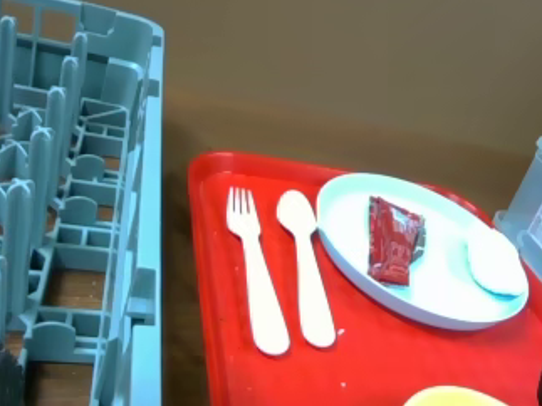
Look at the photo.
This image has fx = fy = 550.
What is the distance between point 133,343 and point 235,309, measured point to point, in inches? It's about 6.6 inches.
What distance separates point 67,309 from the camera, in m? Roughly 0.291 metres.
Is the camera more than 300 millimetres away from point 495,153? yes
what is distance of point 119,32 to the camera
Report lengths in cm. The camera is 45.3 centimetres from point 119,32.
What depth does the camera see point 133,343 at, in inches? That's 7.2 inches.
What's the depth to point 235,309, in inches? I'd say 13.7 inches.
